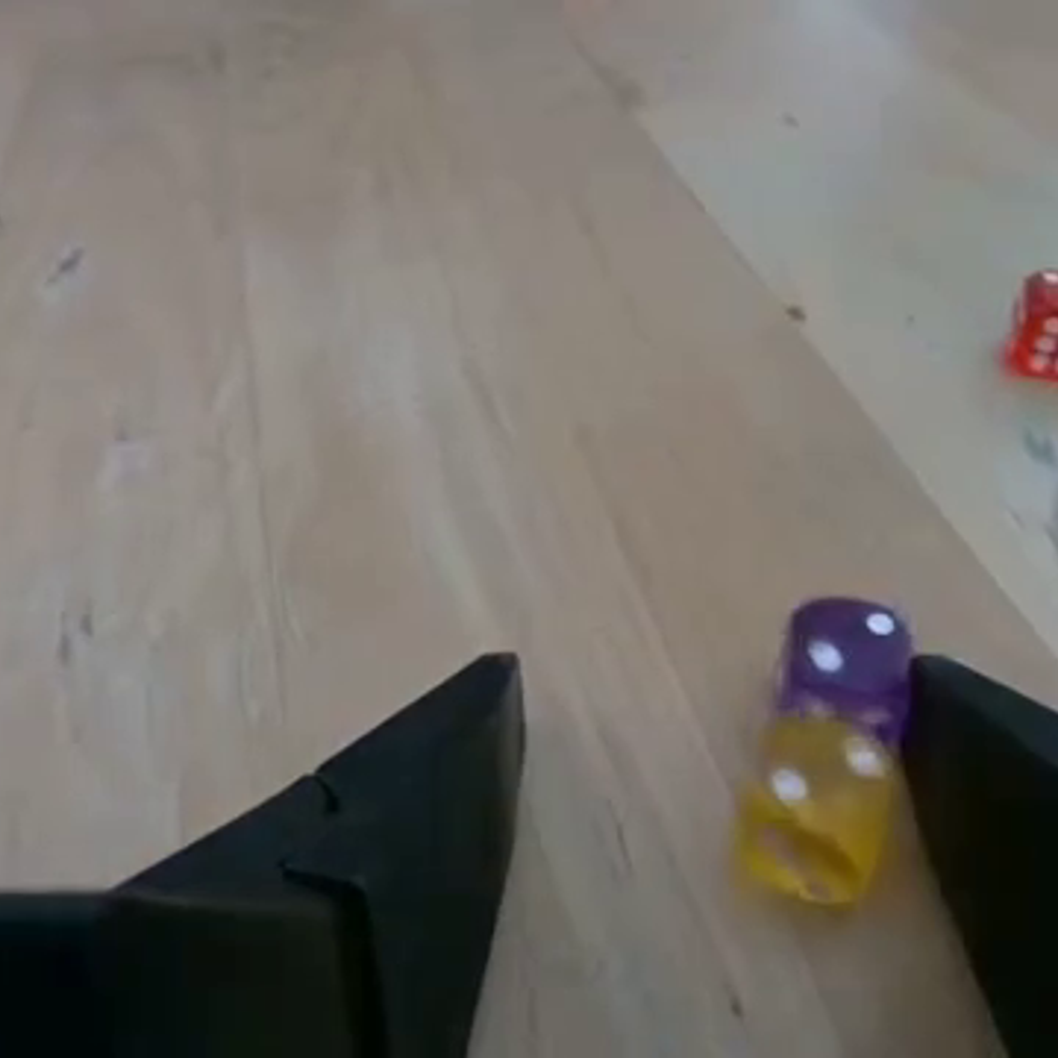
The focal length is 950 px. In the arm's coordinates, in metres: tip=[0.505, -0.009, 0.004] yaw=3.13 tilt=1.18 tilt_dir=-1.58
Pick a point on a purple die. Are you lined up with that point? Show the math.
Purple die: pixel (853, 636)
Going straight down, the gripper lands at: (707, 700)
Gap right in the image ≈ 0.016 m
Gap up in the image ≈ 0.001 m
Image right, in the arm's axes = (cos(yaw), sin(yaw)) = (cos(3.13), sin(3.13)) = (-1.000, 0.012)
Image up, in the arm's axes = (-sin(yaw), cos(yaw)) = (-0.012, -1.000)
Move = gap right * image right + gap up * image up = 0.016 * (-1.000, 0.012) + 0.001 * (-0.012, -1.000) = (-0.016, -0.001) m
Target = tip + move = (0.505, -0.009) + (-0.016, -0.001) = (0.489, -0.010) m
Length of the move = sqrt((-0.016)^2 + (-0.001)^2) = 0.016 m
Lined up (within 0.02 m)? 0.016 < 0.02, so yes
